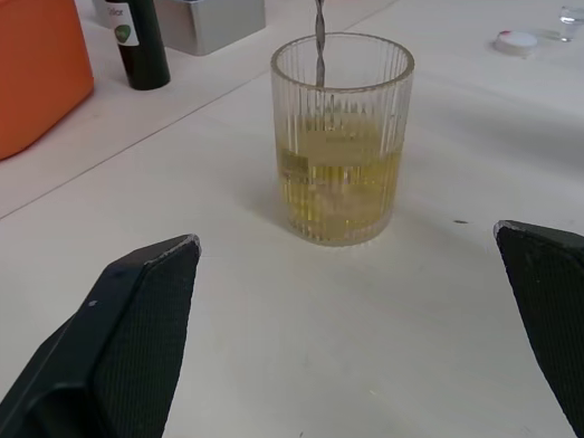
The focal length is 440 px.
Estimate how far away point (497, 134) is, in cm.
32.0
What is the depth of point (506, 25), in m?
0.490
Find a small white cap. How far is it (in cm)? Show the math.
Position in the image: (513, 43)
Edge pixels: (495, 41), (536, 45)
Apparent size = √((536 - 495)² + (45 - 41)²) = 41 px
Real size ≈ 3.8 cm
Depth = focal length · real size / apparent size = 440 · 3.8 / 41 = 40.8 cm
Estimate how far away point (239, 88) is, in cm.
39.6
